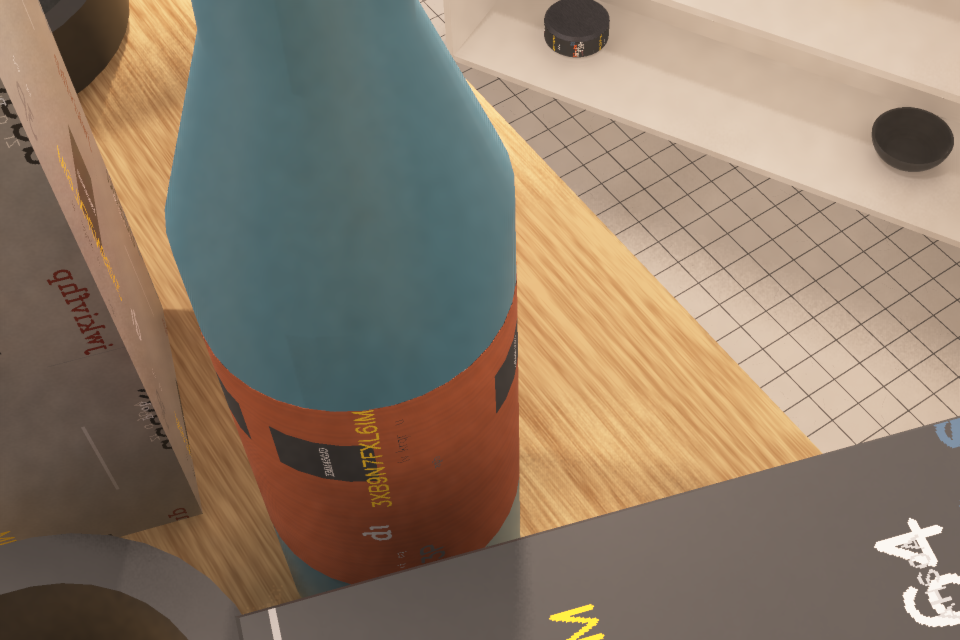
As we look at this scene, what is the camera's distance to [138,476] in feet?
1.028

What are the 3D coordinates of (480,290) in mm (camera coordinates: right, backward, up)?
(0, -211, 5)

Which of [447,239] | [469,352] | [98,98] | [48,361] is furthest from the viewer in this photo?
[98,98]

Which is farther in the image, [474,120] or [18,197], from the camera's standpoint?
[18,197]

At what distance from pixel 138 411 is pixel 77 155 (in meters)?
0.059

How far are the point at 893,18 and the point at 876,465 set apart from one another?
49.61 inches

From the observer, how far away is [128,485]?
31.5 centimetres

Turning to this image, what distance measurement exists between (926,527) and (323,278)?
117 mm

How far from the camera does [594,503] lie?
0.336m

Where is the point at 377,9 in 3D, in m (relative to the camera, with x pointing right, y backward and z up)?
(-0.014, -0.172, 0.042)

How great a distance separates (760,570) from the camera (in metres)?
0.224

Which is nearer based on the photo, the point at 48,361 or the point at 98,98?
the point at 48,361

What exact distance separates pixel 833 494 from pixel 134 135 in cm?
27.3

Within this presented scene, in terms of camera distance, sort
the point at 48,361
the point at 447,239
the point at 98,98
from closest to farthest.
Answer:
1. the point at 447,239
2. the point at 48,361
3. the point at 98,98

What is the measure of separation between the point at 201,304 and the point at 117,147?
22.3cm

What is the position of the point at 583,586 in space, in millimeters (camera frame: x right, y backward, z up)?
(18, -223, -47)

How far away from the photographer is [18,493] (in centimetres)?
30.4

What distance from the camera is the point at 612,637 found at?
0.714 feet

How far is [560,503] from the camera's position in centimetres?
33.6

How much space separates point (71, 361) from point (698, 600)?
0.140 metres

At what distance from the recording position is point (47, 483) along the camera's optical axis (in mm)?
304

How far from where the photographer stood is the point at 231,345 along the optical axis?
0.703 feet
